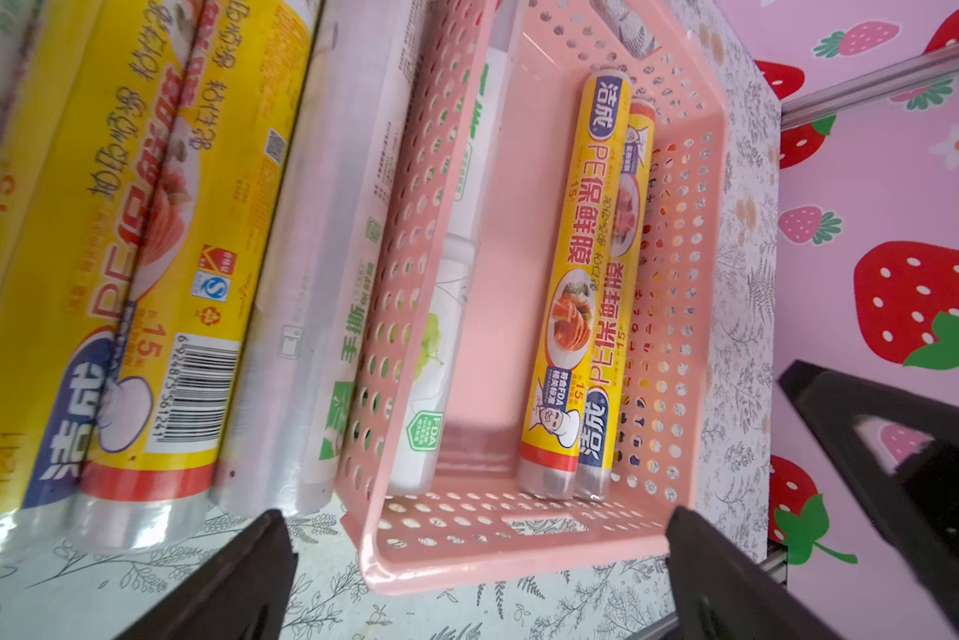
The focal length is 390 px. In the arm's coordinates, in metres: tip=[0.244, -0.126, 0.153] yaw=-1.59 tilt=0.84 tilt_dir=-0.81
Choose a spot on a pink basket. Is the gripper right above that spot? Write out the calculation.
Pink basket: pixel (470, 533)
Going straight down, the gripper lands at: (381, 459)
Gap right in the image: about 0.053 m
Gap up in the image: about -0.046 m
Image right, in the arm's axes = (cos(yaw), sin(yaw)) = (cos(-1.59), sin(-1.59)) = (-0.019, -1.000)
Image up, in the arm's axes = (-sin(yaw), cos(yaw)) = (1.000, -0.019)
Move = gap right * image right + gap up * image up = 0.053 * (-0.019, -1.000) + (-0.046) * (1.000, -0.019) = (-0.047, -0.052) m
New position = tip + move = (0.244, -0.126) + (-0.047, -0.052) = (0.197, -0.178) m
Length of the move = sqrt((-0.047)^2 + (-0.052)^2) = 0.070 m
Lined up (within 0.02 m)? 0.070 >= 0.02, so no
